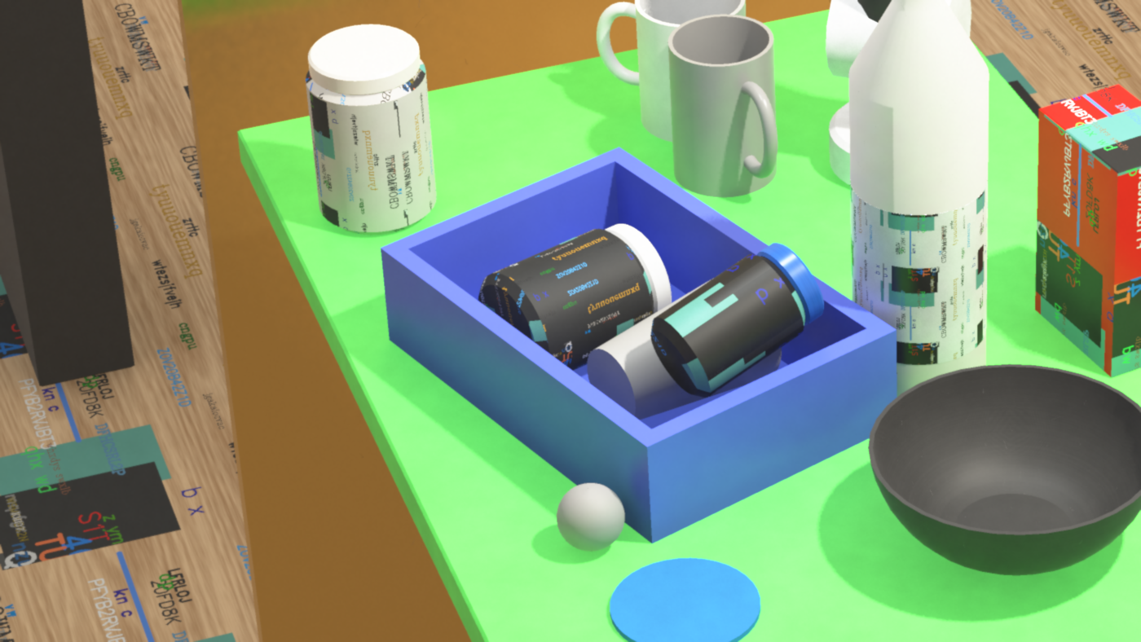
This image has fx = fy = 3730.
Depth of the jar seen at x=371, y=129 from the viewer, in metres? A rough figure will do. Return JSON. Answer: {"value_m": 2.6}
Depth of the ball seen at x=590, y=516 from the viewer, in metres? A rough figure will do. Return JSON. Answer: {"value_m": 2.3}
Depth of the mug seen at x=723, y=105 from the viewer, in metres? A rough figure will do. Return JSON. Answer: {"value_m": 2.6}
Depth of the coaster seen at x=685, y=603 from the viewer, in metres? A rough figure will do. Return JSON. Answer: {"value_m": 2.3}
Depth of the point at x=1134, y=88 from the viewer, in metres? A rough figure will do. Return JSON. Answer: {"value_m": 4.6}
